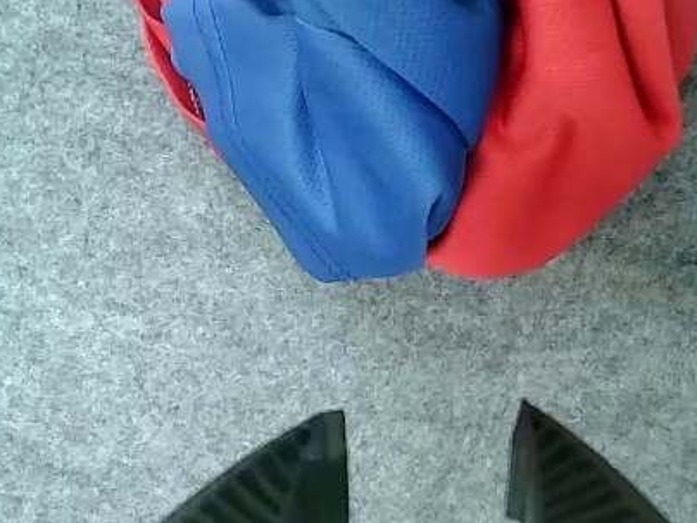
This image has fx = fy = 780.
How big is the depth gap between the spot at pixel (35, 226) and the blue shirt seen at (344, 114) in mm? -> 82
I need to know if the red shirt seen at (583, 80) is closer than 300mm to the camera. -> Yes
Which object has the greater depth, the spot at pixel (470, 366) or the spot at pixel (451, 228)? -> spot at pixel (470, 366)
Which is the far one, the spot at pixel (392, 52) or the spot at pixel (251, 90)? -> spot at pixel (251, 90)
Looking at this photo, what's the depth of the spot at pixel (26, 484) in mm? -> 271
